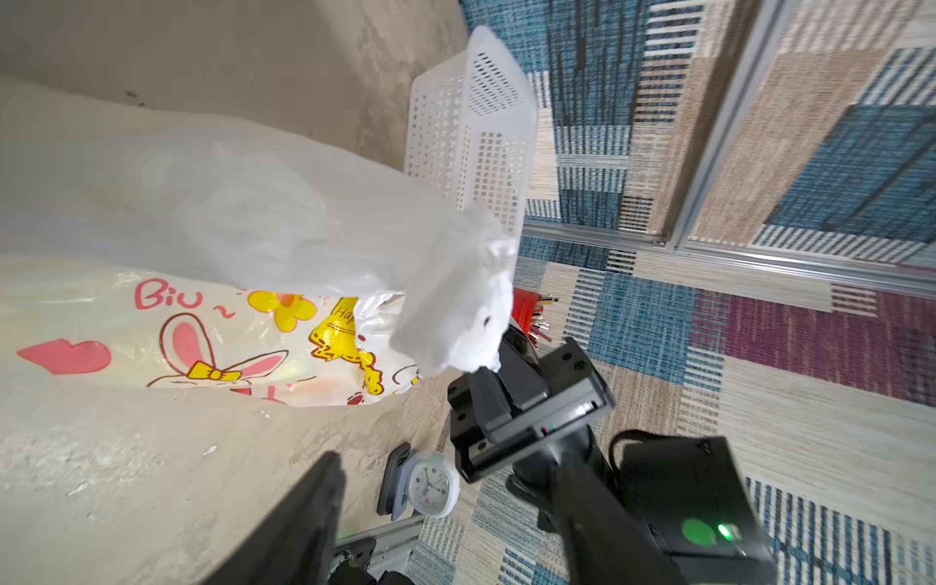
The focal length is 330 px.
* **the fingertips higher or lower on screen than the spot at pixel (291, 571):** higher
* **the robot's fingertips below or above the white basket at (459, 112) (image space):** below
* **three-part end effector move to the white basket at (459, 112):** 0.8 centimetres to the right, 8.3 centimetres up and 32.8 centimetres forward
